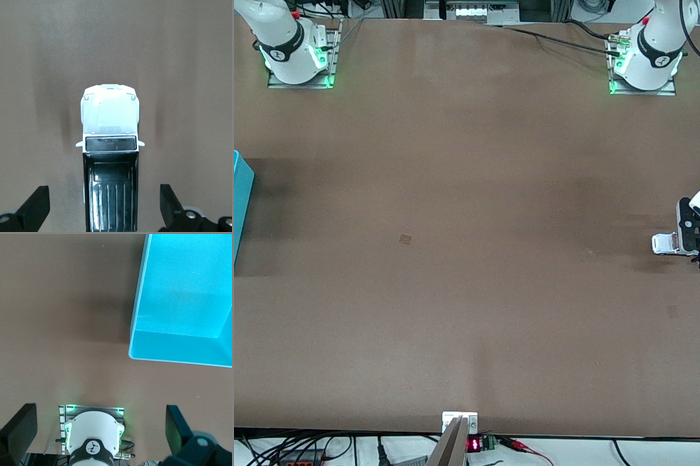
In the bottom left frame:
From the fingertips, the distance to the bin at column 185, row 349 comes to 35.8 centimetres.
